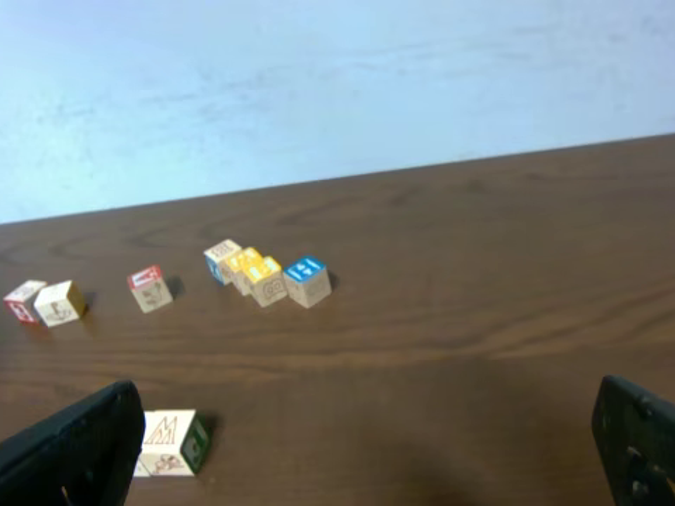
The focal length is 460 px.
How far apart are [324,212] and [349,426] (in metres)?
0.299

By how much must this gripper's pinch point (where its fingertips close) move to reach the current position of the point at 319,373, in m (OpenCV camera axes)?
(-0.017, 0.056, 0.250)

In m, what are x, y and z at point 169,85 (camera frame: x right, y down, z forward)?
(-0.208, -0.208, 0.572)

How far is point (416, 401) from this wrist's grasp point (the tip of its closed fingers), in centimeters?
22.8

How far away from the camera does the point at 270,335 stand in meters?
0.390

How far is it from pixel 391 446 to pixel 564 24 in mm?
496

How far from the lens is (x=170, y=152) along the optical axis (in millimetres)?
622

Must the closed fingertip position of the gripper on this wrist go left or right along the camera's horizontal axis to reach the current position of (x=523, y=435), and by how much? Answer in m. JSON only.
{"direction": "right", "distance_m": 0.109}

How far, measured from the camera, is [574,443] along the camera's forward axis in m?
0.262

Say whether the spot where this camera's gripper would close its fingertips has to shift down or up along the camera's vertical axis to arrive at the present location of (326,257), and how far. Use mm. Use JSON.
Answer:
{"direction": "up", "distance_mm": 29}

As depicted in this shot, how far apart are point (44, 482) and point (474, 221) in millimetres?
454

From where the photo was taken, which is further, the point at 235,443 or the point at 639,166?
the point at 639,166

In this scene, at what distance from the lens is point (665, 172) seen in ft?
1.597

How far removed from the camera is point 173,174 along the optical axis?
641 mm

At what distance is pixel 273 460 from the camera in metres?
0.292

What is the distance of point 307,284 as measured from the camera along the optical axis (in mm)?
398

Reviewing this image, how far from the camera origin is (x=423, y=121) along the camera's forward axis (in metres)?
0.575

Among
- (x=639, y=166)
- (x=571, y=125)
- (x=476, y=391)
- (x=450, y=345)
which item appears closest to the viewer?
(x=476, y=391)

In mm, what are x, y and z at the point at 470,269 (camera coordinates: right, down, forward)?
(121, 15, 412)

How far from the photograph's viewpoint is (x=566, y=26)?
0.506 m

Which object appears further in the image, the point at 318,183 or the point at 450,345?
the point at 318,183

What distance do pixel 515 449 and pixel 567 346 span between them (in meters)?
0.095

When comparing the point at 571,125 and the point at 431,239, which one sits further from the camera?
the point at 571,125

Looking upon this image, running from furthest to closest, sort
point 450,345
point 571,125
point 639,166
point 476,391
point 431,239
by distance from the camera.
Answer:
point 571,125 > point 639,166 > point 431,239 > point 450,345 > point 476,391

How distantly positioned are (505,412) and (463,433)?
0.032 metres

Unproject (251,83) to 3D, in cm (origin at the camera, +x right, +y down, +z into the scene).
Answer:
(-10.6, -20.8, 56.4)

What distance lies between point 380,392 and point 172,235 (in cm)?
36.5
